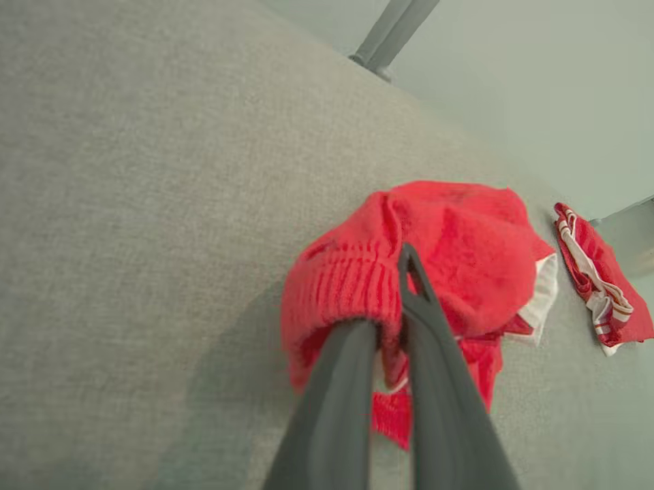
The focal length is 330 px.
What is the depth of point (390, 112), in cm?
34.5
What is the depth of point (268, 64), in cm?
26.2
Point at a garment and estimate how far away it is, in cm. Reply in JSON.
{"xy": [613, 301], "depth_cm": 39.3}
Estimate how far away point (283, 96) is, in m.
0.25
